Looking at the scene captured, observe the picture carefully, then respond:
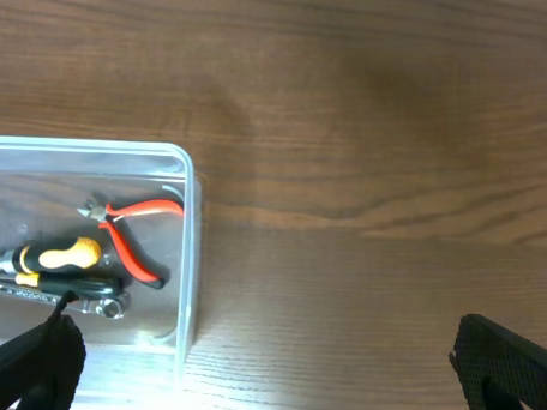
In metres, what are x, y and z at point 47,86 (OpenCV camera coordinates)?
(-0.225, -0.117, 0.380)

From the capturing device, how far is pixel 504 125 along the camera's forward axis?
372 mm

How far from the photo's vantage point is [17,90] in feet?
1.25

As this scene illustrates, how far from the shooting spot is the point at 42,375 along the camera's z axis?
79 mm

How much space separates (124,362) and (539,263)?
393 mm

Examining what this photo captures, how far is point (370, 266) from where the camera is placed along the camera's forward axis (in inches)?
14.23

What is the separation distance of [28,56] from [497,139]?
467 mm

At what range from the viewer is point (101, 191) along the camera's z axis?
368 millimetres

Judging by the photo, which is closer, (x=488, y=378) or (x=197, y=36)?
(x=488, y=378)

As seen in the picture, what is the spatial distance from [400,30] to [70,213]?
365 mm

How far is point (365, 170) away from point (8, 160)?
0.33 m

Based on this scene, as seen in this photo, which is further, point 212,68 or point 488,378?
point 212,68

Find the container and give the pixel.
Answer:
(188, 241)

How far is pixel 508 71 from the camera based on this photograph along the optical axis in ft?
1.24

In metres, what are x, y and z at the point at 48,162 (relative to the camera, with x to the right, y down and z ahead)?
(-0.211, -0.040, 0.359)

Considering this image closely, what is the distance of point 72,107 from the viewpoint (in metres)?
0.38

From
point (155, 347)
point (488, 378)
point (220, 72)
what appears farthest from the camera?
point (220, 72)

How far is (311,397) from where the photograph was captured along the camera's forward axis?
0.35 meters
